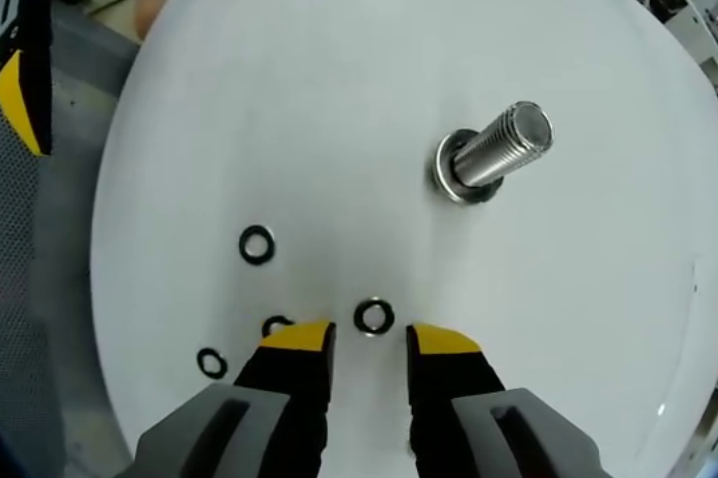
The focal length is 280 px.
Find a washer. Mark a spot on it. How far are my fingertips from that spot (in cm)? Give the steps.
Where the fingertips would meet: pixel (367, 331), depth ≈ 12.5 cm
Washer: pixel (373, 314), depth ≈ 12.7 cm
Ahead = object depth - fingertip depth = 12.7 - 12.5 = 0.2 cm
Right of the fingertips ≈ 0.3 cm
Down from the fingertips ≈ -0.9 cm
Total distance = sqrt(ahead^2 + right^2 + down^2) = sqrt(0.2^2 + 0.3^2 + (-0.9)^2) = 1.0 cm
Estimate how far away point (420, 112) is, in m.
0.143
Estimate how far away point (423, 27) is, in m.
0.154
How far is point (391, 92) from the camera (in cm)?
14.5
